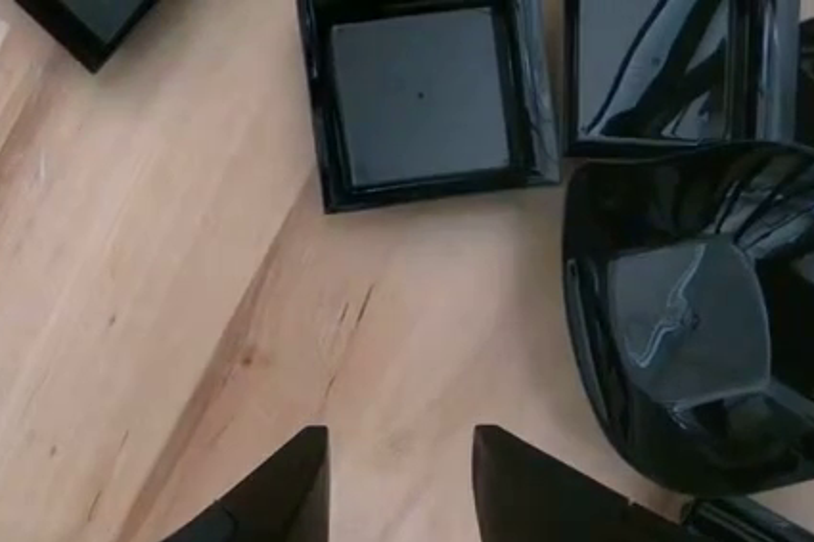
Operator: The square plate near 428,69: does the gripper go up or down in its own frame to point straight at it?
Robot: up
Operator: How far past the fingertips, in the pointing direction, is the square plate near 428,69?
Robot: 86 mm
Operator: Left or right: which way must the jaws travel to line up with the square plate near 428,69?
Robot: right
